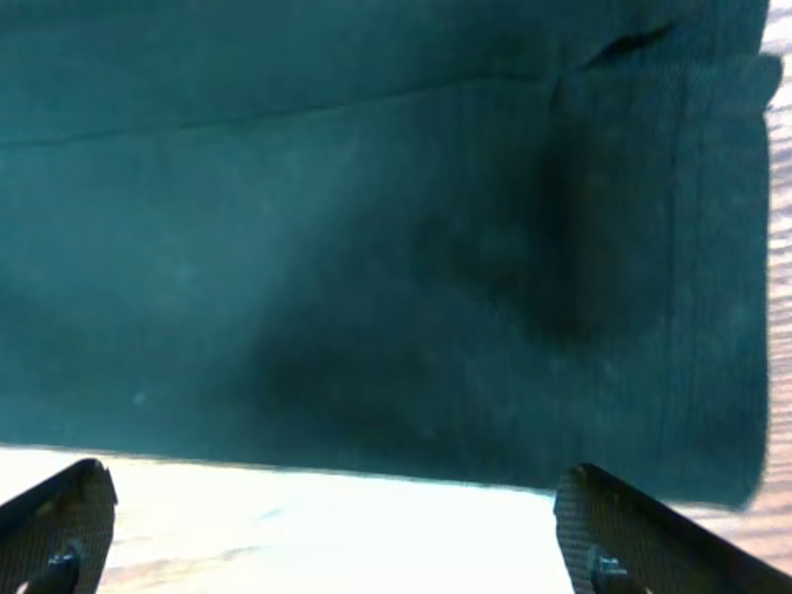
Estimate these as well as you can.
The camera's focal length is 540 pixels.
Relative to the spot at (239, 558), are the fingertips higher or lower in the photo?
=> higher
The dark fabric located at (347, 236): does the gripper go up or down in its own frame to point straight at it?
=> up
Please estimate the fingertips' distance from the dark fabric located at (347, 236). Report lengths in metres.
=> 0.071
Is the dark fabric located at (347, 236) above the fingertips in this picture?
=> yes
